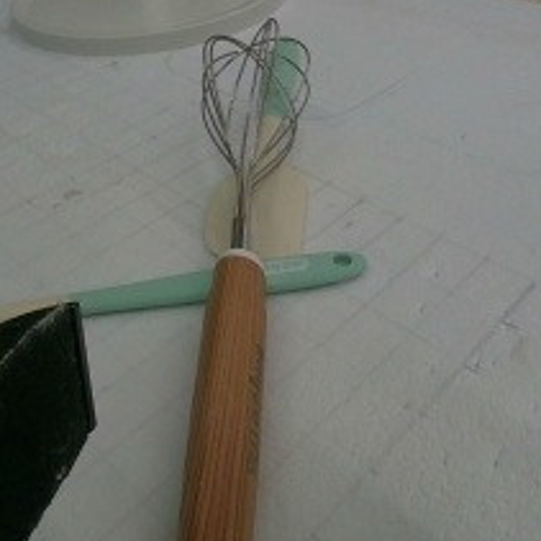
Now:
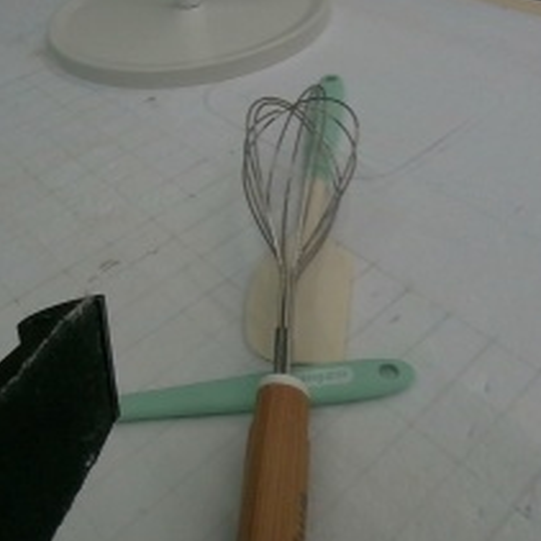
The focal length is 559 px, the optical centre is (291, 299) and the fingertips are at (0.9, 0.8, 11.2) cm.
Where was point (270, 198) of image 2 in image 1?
[229, 124]
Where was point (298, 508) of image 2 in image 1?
[255, 373]
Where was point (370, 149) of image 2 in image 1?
[325, 96]
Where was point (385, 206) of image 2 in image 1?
[339, 138]
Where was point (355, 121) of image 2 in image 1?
[307, 58]
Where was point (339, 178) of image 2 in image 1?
[293, 104]
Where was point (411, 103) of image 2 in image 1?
[363, 57]
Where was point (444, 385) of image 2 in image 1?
[396, 273]
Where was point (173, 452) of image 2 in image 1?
[134, 339]
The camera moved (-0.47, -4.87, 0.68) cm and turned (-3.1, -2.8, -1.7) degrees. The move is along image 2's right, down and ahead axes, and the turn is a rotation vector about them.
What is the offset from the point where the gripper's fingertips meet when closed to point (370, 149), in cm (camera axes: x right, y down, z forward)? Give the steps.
In image 1: (325, 96)
Lens distortion: small
Without the rotation = (325, 96) rotated by (3.1, 2.8, 1.7) degrees = (360, 62)
Shift in y = 62 - 149 = -87 px
Pixels from centre = 62 - 299 = -237 px
Depth = (focal length * move down - pixels from centre * move ahead) / shift = (559 * (-4.87) - (-237) * 0.68) / (-87) = (-2722.33 - (-161.16)) / (-87) = -2561.17 / (-87) = 29.4 cm
Right of the camera = (x - centre x) * depth / focal length = (370 - 291) * 29.4 / 559 = 4.2 cm
Down from the camera = (y - centre y) * depth / focal length = (149 - 299) * 29.4 / 559 = -7.9 cm
From the fingertips = (right, down, depth) - fingertips = (4.2, -7.9, 29.4) - (0.9, 0.8, 11.2) = (3.3, -8.7, 18.2) cm
Between the fingers? no
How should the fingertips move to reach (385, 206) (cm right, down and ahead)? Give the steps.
In image 1: (339, 138)
Lens distortion: small
Without the rotation = (339, 138) rotated by (3.1, 2.8, 1.7) degrees = (373, 106)
Shift in y = 106 - 206 = -100 px
Pixels from centre = 106 - 299 = -193 px
Depth = (focal length * move down - pixels from centre * move ahead) / shift = (559 * (-4.87) - (-193) * 0.68) / (-100) = (-2722.33 - (-131.24)) / (-100) = -2591.09 / (-100) = 25.9 cm
Right of the camera = (x - centre x) * depth / focal length = (385 - 291) * 25.9 / 559 = 4.4 cm
Down from the camera = (y - centre y) * depth / focal length = (206 - 299) * 25.9 / 559 = -4.3 cm
From the fingertips = (right, down, depth) - fingertips = (4.4, -4.3, 25.9) - (0.9, 0.8, 11.2) = (3.5, -5.1, 14.7) cm
Between the fingers? no
